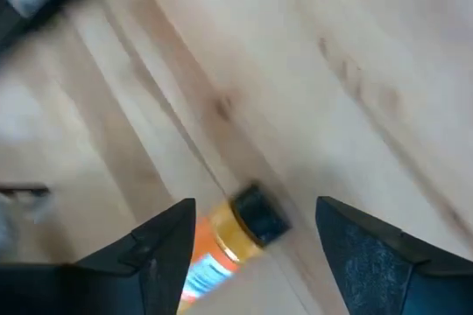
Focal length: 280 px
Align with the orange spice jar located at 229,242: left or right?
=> Left, as far as I can tell.
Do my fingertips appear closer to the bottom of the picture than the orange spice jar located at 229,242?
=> No.
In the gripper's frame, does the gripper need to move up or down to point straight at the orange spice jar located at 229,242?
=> It's down.
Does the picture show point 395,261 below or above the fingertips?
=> Point 395,261 appears below the fingertips in the picture.
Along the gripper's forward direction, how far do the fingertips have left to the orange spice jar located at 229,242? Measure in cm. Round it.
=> 7 cm or so.
